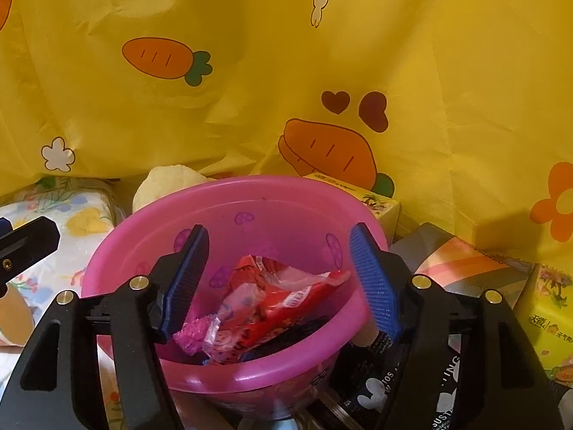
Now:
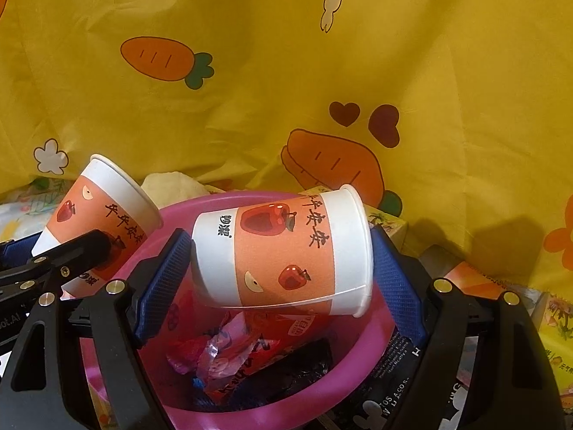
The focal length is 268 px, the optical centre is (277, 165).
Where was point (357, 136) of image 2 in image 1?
[349, 122]
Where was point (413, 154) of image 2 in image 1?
[401, 136]
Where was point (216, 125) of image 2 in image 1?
[215, 120]
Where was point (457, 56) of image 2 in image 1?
[437, 43]
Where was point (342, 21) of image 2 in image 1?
[329, 15]
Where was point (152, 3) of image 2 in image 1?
[149, 5]
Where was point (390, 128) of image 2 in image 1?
[378, 114]
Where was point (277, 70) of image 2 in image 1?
[271, 64]
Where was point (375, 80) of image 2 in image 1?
[362, 68]
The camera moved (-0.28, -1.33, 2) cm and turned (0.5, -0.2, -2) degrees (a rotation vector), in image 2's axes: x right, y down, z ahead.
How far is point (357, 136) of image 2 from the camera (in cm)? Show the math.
In image 1: (349, 122)
Lens distortion: small
Corrected for the turn = (349, 122) rotated by (-0.5, 0.2, 2) degrees = (351, 127)
Parallax in y = 127 - 136 = -9 px, too small to triangulate
Estimated depth ≈ 31.4 cm
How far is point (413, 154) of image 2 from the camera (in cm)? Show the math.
In image 1: (401, 136)
Lens distortion: too large to triangulate
Estimated depth ≈ 26.6 cm
